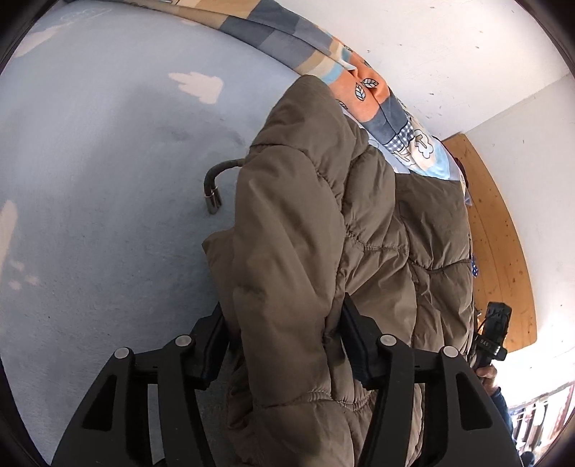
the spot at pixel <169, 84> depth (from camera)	0.19 m
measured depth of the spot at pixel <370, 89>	0.50 m
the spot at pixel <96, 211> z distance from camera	0.11 m
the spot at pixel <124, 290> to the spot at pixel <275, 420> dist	0.11 m
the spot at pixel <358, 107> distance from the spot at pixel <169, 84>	0.52 m
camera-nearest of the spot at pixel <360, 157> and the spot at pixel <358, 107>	the spot at pixel <360, 157>
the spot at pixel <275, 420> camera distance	0.06 m
